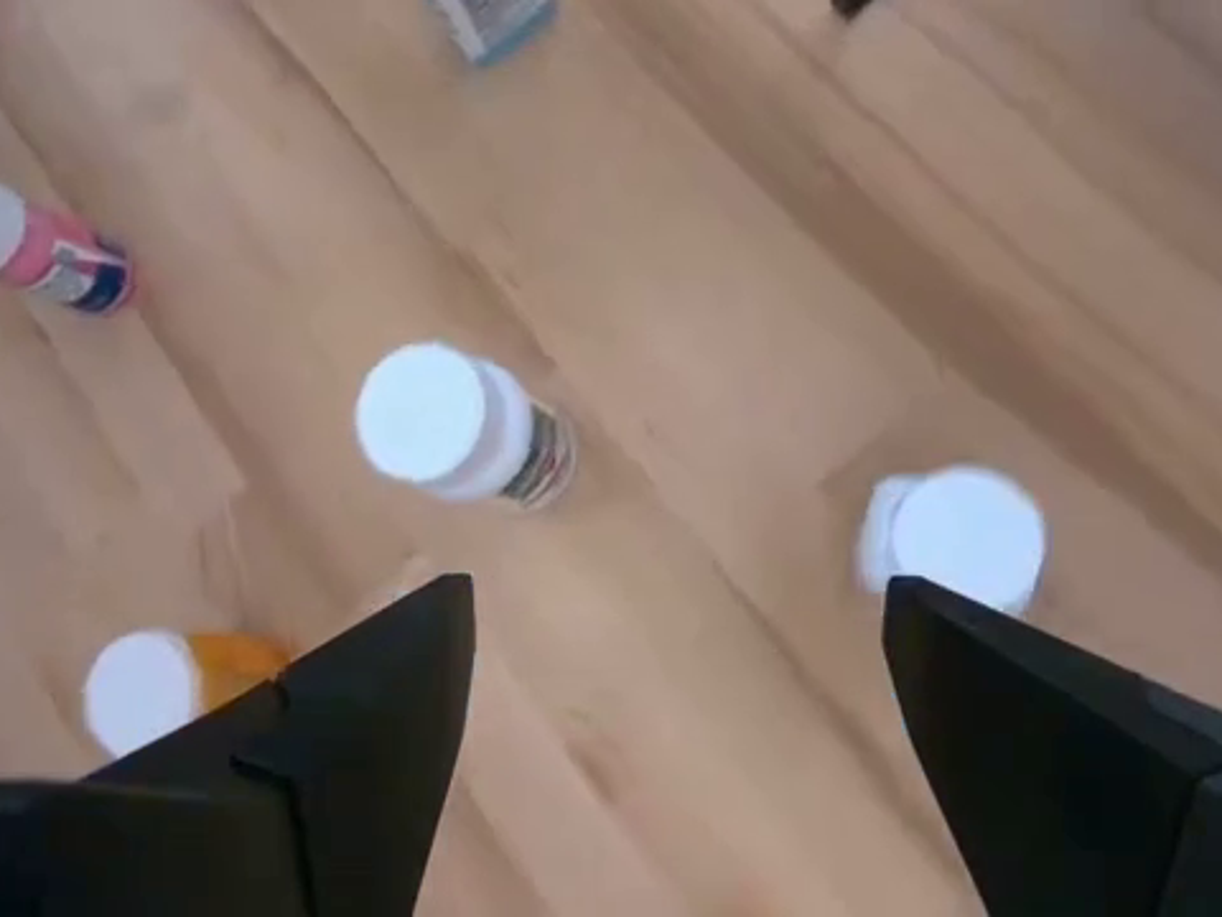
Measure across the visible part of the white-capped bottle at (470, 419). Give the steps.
Physical span ≈ 4.5 cm
Edge pixels: (440, 497), (493, 365)
Span in the image = √((493 - 440)² + (497 - 365)²) = 142 px
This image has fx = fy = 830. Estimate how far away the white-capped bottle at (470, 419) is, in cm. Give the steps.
Distance from the camera = focal length · physical span / span in the image = 830 · 4.5 / 142 = 26.3 cm
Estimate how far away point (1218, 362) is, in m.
0.288
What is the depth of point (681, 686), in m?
0.315
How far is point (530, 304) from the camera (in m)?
0.352
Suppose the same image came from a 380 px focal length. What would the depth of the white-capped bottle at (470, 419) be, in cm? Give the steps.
Distance from the camera = focal length · physical span / span in the image = 380 · 4.5 / 142 = 12.0 cm
